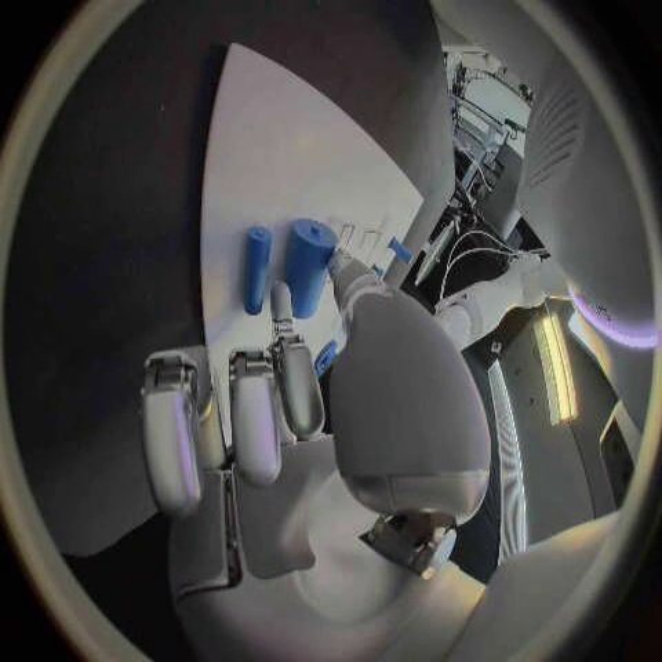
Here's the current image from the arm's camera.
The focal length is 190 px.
[request] At what distance from the camera does the spot at 226,159 appear?
Options: 3.8 centimetres | 11.7 centimetres | 6.6 centimetres | 20.6 centimetres
[reply] 6.6 centimetres
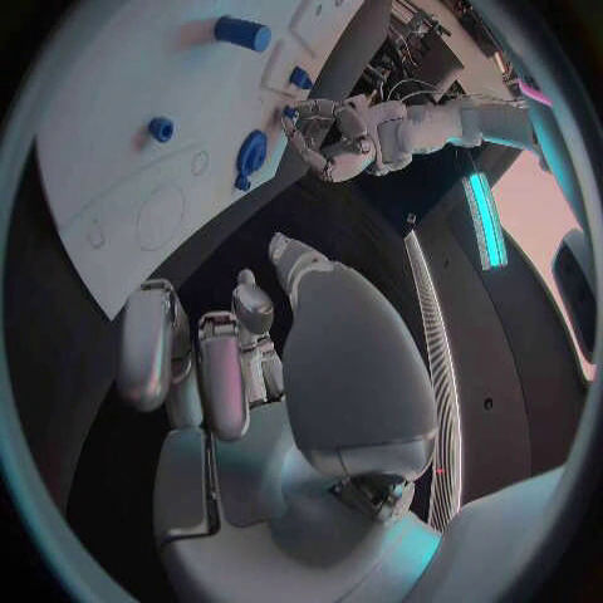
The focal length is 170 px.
[request] At what distance from the camera does the spot at 235,141 appear?
Options: 29.8 centimetres | 16.7 centimetres
[reply] 16.7 centimetres
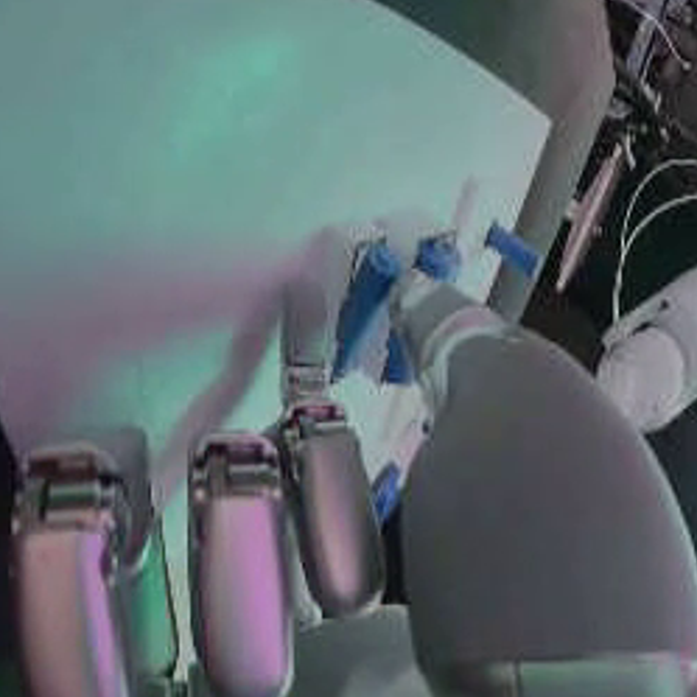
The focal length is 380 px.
[request] At what distance from the camera does the spot at 76,225 appear?
Options: 3.6 centimetres | 7.0 centimetres | 1.8 centimetres
[reply] 7.0 centimetres
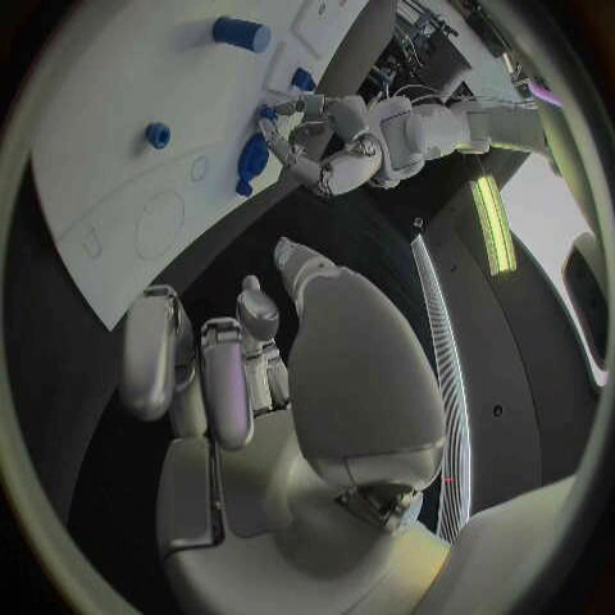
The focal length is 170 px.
[request] At what distance from the camera does the spot at 238,142 appear?
Options: 16.6 centimetres | 8.2 centimetres
[reply] 16.6 centimetres
